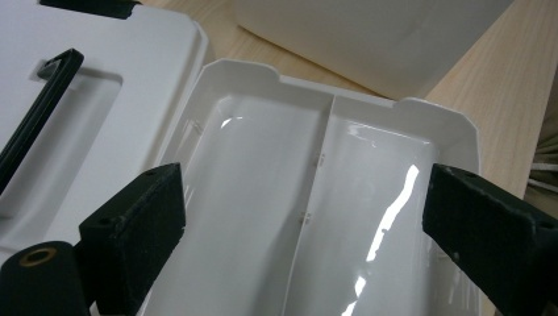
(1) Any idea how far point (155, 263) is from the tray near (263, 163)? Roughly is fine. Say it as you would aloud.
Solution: twelve centimetres
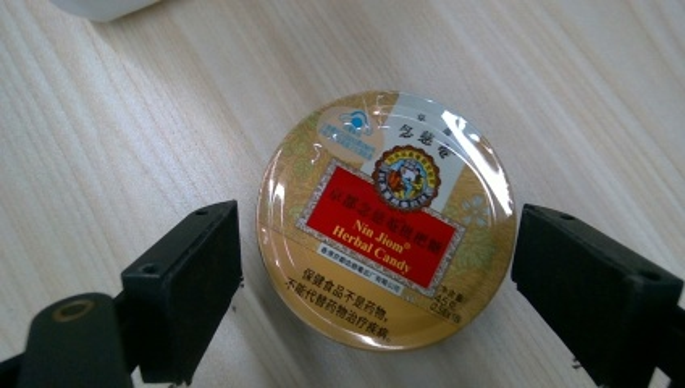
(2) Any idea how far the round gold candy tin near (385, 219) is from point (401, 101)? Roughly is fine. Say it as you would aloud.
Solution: three centimetres
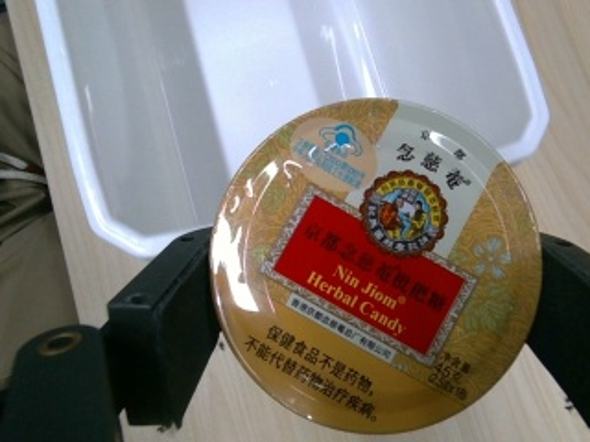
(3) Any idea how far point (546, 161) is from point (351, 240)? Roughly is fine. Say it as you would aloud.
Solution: twenty-nine centimetres
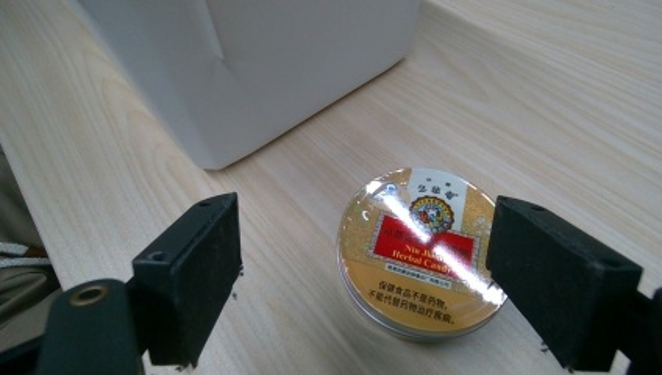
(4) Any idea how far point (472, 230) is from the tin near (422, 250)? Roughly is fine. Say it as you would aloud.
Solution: two centimetres
